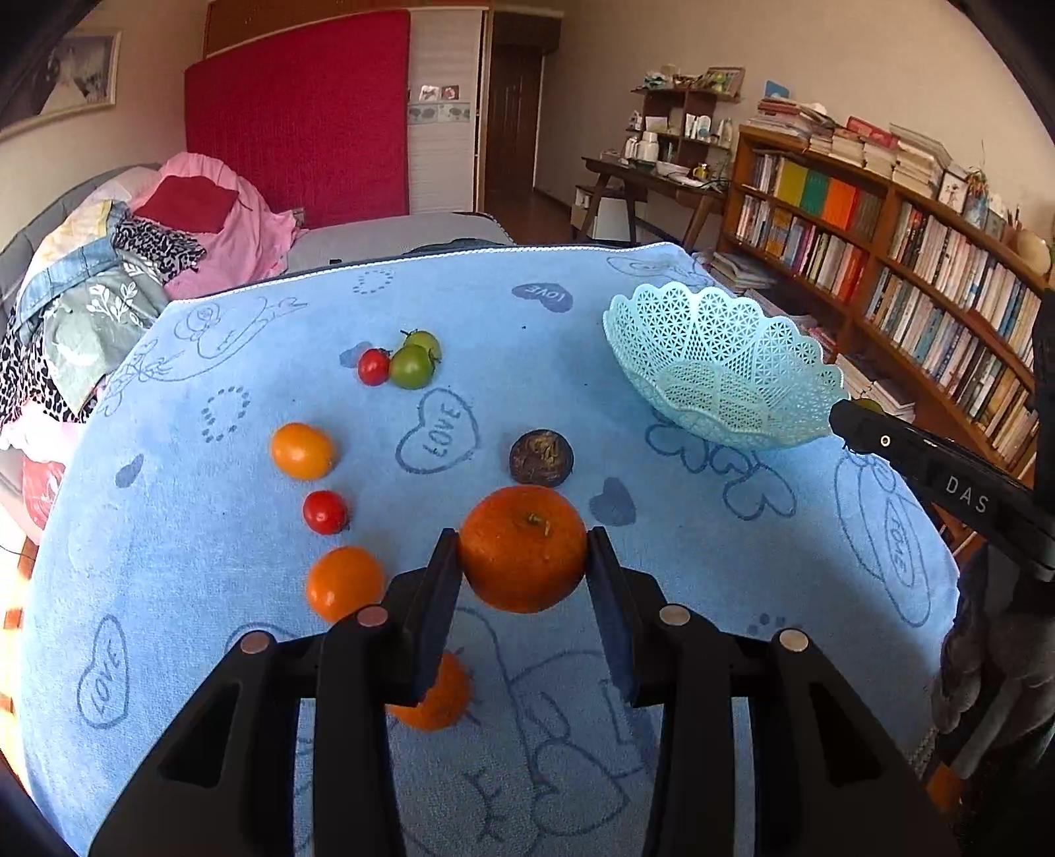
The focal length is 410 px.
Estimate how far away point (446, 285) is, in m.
0.443
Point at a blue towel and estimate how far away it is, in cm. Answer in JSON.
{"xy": [660, 528], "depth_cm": 23.7}
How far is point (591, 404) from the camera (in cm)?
31.1
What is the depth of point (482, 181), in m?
2.920
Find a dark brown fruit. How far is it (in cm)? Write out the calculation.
Position in the image: (541, 457)
Opposite edges: (509, 453), (573, 461)
Span in pixels = √((573 − 509)² + (461 − 453)²) = 64 px
True span ≈ 4.0 cm
Depth = focal length × true span ÷ span in pixels = 410 × 4.0 ÷ 64 = 25.6 cm
